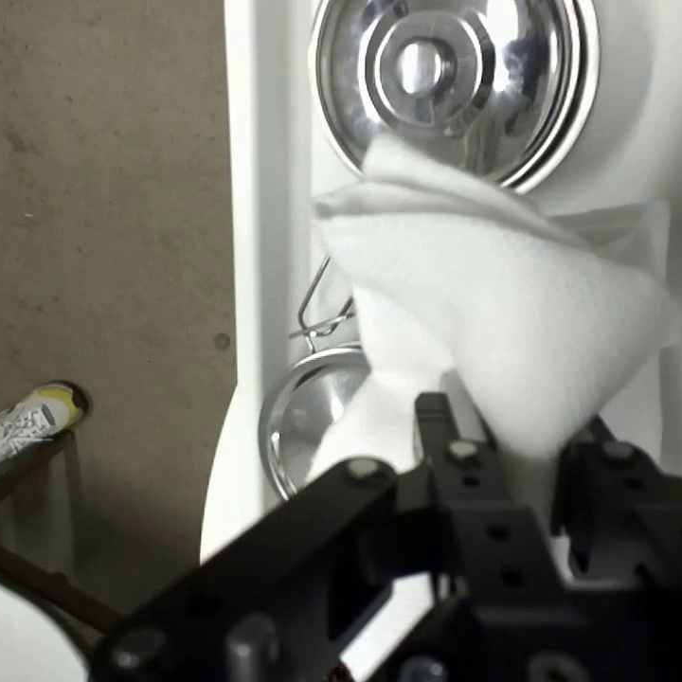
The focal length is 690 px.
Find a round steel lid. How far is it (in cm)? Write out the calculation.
Position in the image: (448, 72)
Opposite edges: (315, 92), (576, 92)
Apparent span = 576 − 315 = 261 px
Physical span ≈ 9.2 cm
Distance = focal length × physical span / apparent span = 690 × 9.2 / 261 = 24.3 cm
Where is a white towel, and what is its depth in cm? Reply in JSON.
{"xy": [507, 296], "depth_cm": 14.5}
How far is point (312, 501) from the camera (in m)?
0.112
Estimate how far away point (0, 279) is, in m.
1.535
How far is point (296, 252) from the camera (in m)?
0.317
